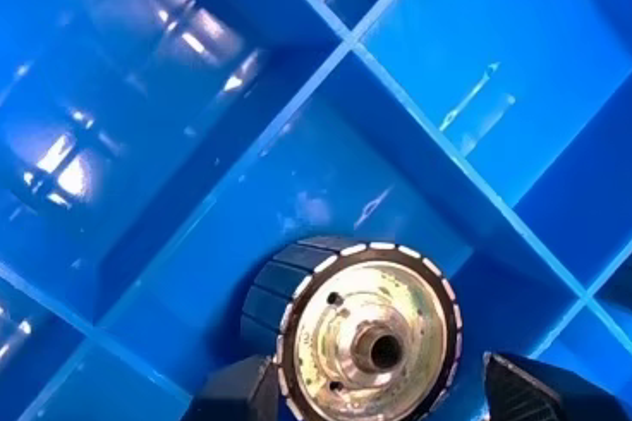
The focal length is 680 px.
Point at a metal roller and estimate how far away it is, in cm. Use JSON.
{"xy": [356, 320], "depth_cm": 12.2}
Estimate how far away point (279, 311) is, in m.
0.119
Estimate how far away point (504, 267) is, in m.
0.136
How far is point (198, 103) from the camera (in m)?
0.126
